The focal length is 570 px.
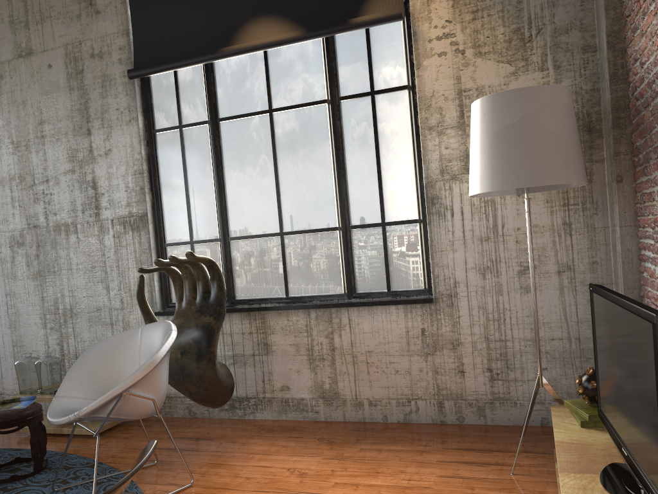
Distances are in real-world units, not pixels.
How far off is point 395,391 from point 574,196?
196cm

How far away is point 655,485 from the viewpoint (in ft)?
6.39

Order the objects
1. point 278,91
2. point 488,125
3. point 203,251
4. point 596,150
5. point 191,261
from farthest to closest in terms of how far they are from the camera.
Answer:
point 203,251 > point 278,91 > point 191,261 > point 596,150 > point 488,125

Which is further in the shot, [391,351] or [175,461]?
[391,351]

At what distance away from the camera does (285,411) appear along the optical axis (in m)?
4.82

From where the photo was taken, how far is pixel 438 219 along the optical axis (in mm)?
4291

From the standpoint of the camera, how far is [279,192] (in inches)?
190

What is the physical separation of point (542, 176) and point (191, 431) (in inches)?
133

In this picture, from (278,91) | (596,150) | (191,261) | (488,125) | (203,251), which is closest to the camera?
(488,125)

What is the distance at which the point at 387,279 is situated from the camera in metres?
4.55

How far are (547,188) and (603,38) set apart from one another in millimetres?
988

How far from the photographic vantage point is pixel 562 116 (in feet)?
10.6

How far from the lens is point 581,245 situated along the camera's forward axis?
398 centimetres

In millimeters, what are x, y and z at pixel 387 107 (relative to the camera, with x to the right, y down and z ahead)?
(457, -1237, 4474)

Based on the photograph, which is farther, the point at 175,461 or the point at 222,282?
the point at 222,282

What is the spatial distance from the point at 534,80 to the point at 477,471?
2.67m

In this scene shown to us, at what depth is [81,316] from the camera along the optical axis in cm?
547

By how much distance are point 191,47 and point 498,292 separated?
10.7 feet

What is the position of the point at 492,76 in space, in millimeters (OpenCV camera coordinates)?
(1177, -1360, 4100)

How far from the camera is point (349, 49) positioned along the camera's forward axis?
4.54 meters

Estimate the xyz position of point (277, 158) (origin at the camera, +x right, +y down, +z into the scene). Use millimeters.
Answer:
(-437, -902, 4811)

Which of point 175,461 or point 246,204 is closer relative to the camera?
point 175,461

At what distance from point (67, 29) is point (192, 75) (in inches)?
53.8
